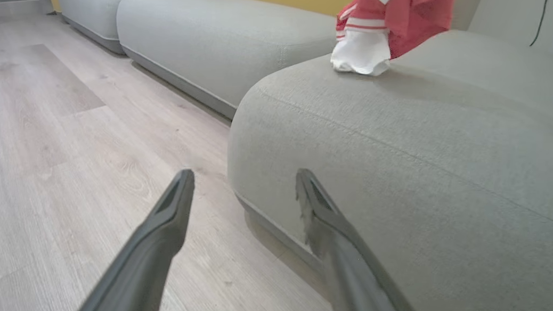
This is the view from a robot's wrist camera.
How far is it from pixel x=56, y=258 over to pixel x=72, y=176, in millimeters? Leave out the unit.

270

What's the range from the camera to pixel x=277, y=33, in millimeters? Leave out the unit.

755

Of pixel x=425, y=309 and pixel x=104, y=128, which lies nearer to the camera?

pixel x=425, y=309

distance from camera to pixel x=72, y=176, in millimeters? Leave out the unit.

675

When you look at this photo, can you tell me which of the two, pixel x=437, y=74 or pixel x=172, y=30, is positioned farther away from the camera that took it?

pixel x=172, y=30

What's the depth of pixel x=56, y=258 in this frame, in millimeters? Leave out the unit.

490

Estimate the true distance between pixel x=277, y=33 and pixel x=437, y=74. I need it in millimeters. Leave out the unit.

449

